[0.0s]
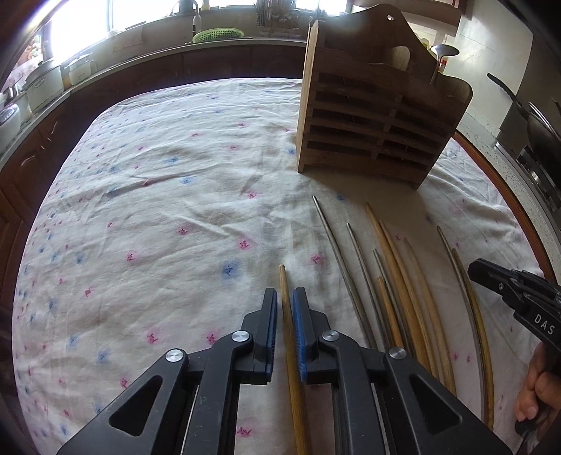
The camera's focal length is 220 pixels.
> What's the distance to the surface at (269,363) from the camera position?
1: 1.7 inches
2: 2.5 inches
2
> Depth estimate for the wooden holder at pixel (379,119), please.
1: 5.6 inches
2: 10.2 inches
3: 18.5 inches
1
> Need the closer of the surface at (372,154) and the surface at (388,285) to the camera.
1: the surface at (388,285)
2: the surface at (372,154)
1
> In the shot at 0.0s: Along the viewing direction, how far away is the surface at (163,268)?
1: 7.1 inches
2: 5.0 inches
2
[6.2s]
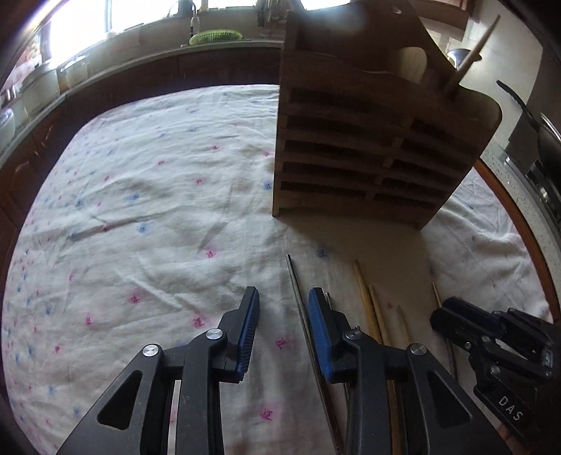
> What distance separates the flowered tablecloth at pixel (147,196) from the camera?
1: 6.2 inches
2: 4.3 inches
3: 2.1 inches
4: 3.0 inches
1
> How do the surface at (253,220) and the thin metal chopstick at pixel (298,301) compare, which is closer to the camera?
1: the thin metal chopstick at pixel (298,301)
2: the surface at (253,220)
1
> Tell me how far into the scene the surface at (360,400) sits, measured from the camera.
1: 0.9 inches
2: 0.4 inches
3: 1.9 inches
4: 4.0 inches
3
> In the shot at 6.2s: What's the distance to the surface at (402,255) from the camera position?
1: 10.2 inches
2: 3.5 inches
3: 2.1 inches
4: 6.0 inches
4
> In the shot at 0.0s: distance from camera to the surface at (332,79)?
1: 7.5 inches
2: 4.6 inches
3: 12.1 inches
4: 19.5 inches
2
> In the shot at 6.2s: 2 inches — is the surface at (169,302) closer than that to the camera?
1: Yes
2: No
2
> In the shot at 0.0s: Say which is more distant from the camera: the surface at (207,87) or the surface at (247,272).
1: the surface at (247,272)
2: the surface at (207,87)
2
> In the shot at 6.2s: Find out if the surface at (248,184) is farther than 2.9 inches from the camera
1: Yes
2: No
1
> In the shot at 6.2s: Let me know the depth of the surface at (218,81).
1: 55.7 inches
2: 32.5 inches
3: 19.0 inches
2
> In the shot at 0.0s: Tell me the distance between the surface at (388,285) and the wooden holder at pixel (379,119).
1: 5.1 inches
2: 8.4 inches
1
